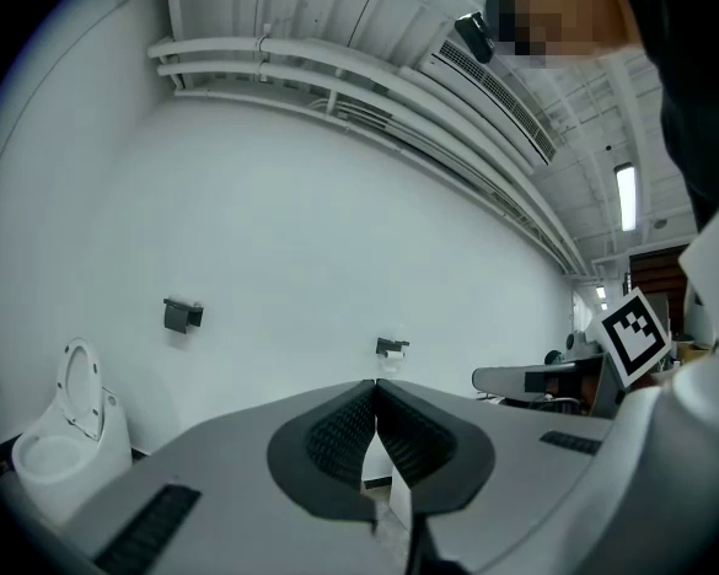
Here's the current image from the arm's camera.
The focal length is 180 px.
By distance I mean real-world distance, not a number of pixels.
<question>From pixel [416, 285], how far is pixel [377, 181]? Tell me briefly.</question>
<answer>~77.0 cm</answer>
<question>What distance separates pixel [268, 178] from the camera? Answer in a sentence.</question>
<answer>It's about 95.0 cm away.</answer>
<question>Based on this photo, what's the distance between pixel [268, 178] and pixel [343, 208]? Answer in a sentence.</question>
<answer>It's about 48.2 cm.</answer>
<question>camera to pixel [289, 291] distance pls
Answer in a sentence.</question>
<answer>It's roughly 93.2 cm from the lens.</answer>
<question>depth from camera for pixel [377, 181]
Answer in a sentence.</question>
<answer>I'd estimate 118.6 cm.</answer>
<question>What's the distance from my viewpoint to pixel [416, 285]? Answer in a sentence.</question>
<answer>It's 117.9 cm away.</answer>
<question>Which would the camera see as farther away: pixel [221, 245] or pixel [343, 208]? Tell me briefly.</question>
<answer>Pixel [343, 208], by depth.</answer>
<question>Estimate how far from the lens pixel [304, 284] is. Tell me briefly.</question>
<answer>Depth: 96.0 cm.</answer>
